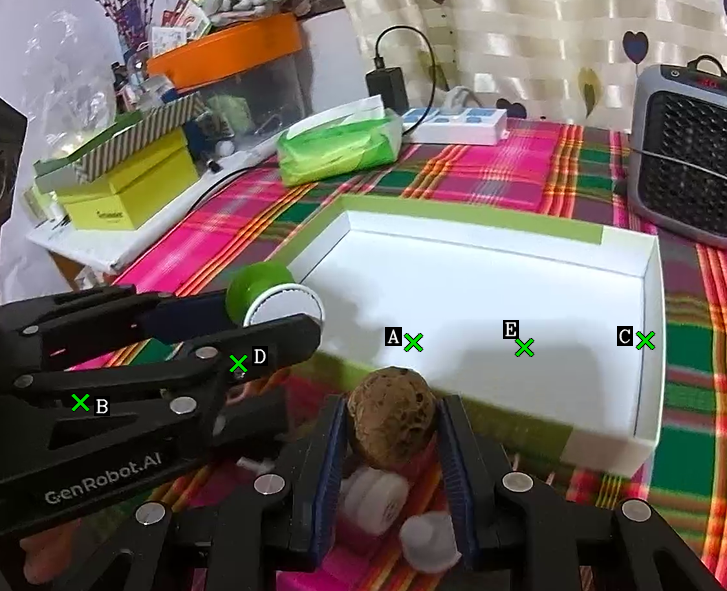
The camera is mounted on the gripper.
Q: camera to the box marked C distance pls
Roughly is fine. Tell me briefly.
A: The box marked C sits about 182 millimetres away.
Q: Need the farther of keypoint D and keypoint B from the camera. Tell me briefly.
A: My answer is keypoint D.
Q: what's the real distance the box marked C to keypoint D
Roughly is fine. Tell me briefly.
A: Just about 206 millimetres.
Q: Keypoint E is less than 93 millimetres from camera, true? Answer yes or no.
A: No
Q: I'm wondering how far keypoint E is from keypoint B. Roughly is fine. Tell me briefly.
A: Approximately 208 millimetres.
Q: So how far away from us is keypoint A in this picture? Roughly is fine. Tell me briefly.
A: Approximately 229 millimetres.
